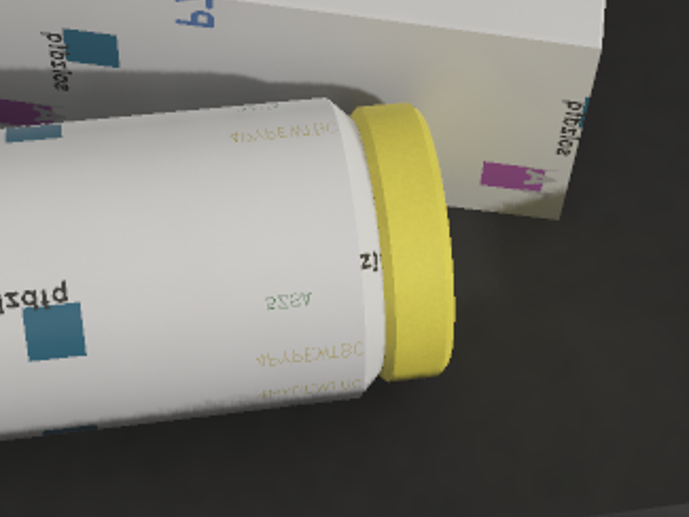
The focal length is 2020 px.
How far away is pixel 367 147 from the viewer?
43.2 cm

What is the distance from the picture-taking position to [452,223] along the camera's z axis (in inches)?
19.56

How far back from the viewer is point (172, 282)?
1.363ft

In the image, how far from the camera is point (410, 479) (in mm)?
461

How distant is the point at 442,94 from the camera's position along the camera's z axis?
0.459 metres

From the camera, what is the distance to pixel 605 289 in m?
0.489

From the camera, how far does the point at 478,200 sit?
0.495m
